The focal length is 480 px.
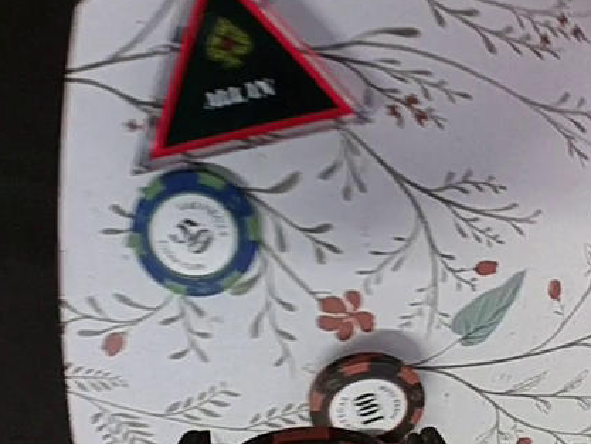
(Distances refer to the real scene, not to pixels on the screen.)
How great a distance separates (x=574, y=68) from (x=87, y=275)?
173mm

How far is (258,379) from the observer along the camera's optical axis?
15.9 centimetres

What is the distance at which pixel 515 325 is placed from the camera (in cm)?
15.7

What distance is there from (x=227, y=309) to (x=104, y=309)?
0.138ft

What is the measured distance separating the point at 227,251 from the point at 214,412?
6.3 centimetres

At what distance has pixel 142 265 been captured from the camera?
14.4cm

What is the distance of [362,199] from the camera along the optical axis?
0.143 meters

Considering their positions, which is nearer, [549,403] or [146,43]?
[146,43]

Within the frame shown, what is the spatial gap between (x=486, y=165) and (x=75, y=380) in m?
0.160

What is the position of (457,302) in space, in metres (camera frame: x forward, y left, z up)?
(0.154, -0.054, -0.027)

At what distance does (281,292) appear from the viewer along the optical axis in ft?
0.494

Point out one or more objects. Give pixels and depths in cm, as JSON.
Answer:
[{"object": "red triangular marker", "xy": [235, 67], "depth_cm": 12.8}, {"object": "floral tablecloth", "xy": [587, 336], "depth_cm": 16.0}]

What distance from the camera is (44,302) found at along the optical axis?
0.493 feet

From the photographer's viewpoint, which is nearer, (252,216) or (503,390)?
(252,216)

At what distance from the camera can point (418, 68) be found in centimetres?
13.3

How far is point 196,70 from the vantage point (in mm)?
128

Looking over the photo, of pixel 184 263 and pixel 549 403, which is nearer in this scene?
pixel 184 263

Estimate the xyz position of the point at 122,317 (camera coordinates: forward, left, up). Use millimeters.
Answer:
(152, 58, -32)
